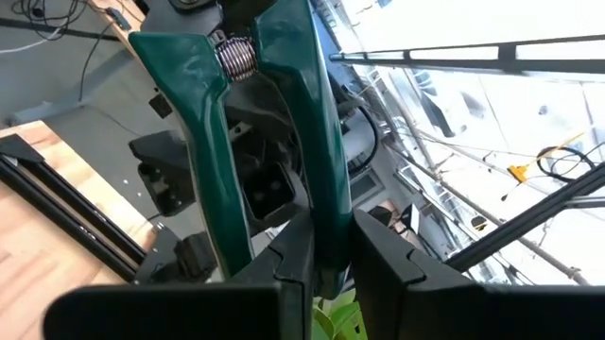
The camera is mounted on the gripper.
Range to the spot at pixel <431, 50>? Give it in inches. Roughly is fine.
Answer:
96 inches
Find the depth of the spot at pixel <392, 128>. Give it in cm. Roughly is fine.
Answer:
486 centimeters
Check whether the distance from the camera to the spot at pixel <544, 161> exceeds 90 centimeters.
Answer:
yes
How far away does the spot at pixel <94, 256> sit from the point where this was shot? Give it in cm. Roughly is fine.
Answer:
55 centimeters
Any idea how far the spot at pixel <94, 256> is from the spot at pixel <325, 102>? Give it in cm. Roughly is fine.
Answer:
62 centimeters
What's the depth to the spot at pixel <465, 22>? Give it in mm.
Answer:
2427 millimeters
